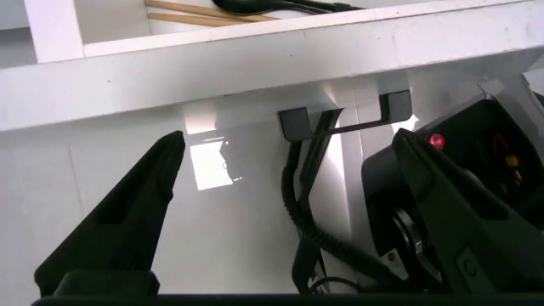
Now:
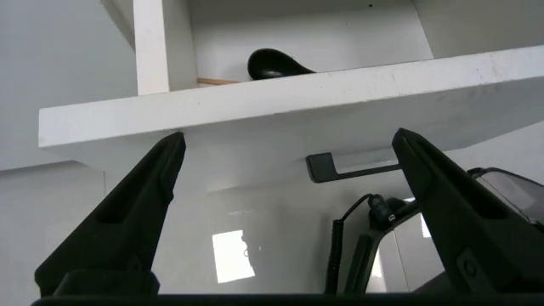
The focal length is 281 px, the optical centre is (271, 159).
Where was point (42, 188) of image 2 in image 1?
out of view
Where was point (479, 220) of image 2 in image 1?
on the gripper
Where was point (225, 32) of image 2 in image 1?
out of view
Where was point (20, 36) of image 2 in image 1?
out of view
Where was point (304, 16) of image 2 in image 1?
out of view
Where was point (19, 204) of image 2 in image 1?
out of view
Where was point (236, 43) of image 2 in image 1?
out of view
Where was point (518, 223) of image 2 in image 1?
on the gripper
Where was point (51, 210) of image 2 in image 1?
out of view
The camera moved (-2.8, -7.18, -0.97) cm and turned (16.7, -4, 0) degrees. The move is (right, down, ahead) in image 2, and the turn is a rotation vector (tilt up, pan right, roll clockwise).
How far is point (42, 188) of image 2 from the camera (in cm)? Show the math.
Match in image 1: out of view, so can't triangulate
Depth: about 59.7 cm
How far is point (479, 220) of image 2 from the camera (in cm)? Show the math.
Match in image 1: it moves with the camera, so can't triangulate
Depth: about 7.9 cm
